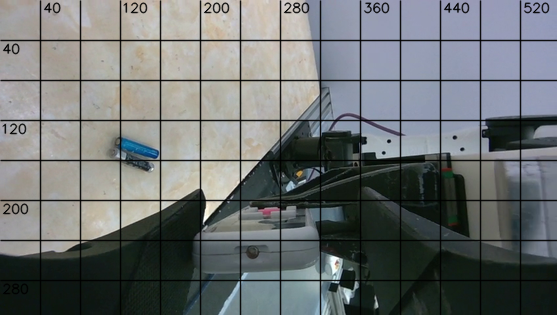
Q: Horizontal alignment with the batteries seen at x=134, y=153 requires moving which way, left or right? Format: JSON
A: {"value": "left"}
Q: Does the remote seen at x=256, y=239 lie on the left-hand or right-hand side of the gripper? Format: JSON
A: {"value": "left"}
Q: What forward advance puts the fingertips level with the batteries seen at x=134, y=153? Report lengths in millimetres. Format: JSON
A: {"value_mm": 95}
